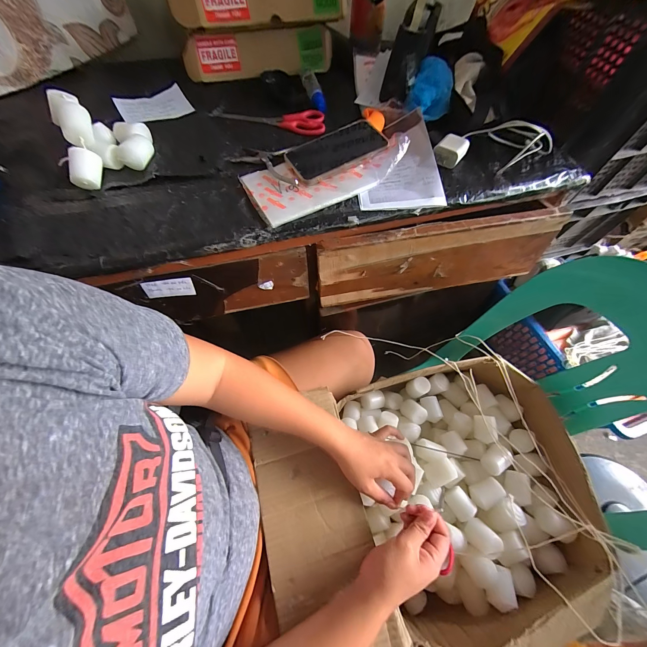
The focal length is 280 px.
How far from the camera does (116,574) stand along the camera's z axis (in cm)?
18.0

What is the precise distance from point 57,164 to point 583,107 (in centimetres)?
88.1

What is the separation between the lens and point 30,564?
14.7cm

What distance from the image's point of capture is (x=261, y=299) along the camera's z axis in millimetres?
479

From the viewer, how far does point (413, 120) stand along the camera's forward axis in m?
0.482

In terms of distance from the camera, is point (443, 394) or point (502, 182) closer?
point (502, 182)

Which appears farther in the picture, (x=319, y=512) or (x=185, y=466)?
(x=319, y=512)

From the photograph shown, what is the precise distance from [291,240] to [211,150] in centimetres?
22.8

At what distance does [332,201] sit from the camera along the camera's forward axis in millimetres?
413

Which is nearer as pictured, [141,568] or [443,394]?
[141,568]

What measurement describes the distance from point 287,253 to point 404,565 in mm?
420

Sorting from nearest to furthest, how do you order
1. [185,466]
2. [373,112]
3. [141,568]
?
[141,568] → [185,466] → [373,112]

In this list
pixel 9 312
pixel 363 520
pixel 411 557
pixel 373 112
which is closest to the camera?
pixel 9 312

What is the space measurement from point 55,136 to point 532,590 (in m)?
1.028

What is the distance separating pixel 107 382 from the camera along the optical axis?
0.196 metres

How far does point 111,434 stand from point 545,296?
1.924 feet

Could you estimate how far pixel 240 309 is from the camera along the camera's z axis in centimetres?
48.7

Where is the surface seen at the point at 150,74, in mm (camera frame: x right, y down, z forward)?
(-373, -536, 602)

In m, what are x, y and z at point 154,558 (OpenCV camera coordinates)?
(-0.124, 0.173, 0.206)

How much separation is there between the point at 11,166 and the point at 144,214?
0.834ft

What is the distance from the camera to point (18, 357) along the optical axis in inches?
6.08

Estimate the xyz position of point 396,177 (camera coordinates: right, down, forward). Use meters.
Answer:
(0.115, -0.230, 0.440)

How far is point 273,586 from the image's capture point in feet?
1.152
